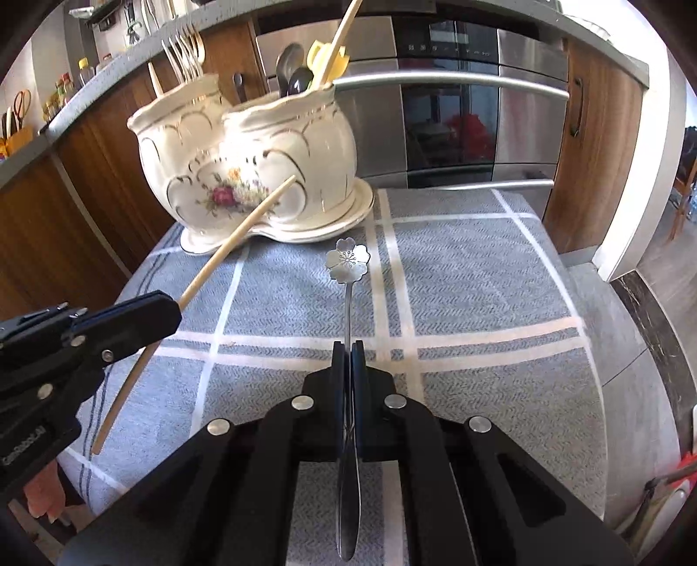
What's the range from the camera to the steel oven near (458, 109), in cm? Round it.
around 36 cm
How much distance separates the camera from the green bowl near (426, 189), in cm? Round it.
I can't tell, because I don't see any green bowl.
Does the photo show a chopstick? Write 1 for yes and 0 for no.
1
